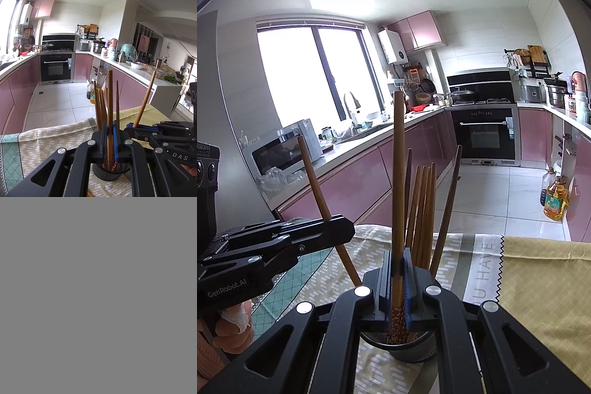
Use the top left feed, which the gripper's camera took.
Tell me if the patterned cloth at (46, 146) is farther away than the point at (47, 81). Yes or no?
no
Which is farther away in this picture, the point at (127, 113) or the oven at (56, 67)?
the oven at (56, 67)
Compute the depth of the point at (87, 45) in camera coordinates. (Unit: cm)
212.9 cm
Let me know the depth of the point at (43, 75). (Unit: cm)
195.5 cm
